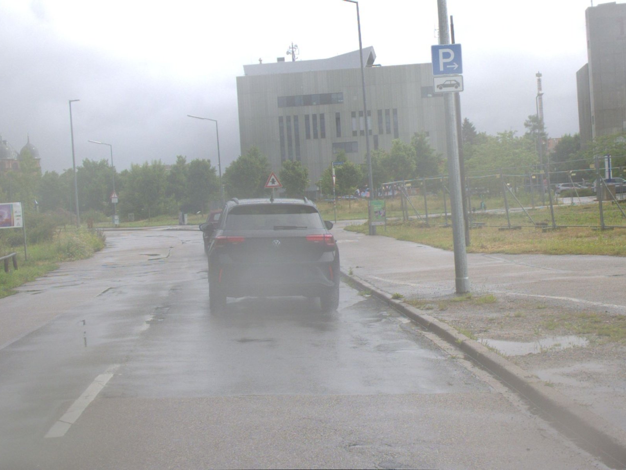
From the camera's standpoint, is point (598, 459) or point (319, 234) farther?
point (319, 234)

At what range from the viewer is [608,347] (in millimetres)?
11939

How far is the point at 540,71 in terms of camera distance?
1826 centimetres

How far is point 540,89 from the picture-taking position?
1823cm

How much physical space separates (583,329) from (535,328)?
54 centimetres

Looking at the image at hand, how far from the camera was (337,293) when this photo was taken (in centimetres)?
1729

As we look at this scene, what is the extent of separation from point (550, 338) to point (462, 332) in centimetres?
96

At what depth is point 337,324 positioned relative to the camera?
17.2 m

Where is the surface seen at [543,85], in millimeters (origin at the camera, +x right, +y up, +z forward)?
(3122, 2008, 18163)

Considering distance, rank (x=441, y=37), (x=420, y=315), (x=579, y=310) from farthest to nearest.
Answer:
(x=441, y=37) > (x=420, y=315) > (x=579, y=310)

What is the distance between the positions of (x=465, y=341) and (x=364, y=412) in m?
3.72

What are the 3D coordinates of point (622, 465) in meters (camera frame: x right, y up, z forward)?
(1.76, -1.30, 7.62)

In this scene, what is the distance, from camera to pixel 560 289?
18.0m

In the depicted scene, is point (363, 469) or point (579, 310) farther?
point (579, 310)

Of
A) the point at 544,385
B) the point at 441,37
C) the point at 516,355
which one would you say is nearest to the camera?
the point at 544,385

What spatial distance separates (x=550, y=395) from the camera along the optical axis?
9.52 m

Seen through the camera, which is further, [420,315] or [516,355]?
[420,315]

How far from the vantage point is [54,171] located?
7748 centimetres

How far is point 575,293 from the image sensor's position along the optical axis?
16.7 metres

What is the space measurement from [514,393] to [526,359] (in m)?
1.27

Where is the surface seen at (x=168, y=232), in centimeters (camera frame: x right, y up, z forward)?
(-186, 4, 1728)

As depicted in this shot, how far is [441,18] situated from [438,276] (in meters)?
5.51

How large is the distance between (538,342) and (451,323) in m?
1.95
